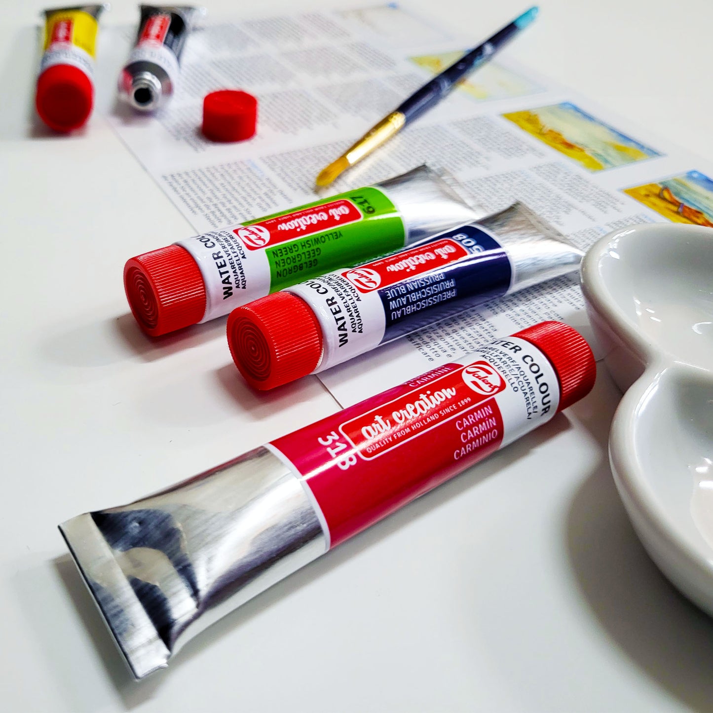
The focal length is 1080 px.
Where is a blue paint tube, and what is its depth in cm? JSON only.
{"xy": [393, 294], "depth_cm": 23.4}
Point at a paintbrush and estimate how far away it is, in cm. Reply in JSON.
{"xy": [424, 98], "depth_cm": 34.4}
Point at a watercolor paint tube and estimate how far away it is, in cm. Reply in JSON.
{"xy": [312, 488], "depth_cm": 19.3}
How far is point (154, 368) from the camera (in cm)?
23.2
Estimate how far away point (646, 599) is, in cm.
19.9
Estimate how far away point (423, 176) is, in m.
0.281
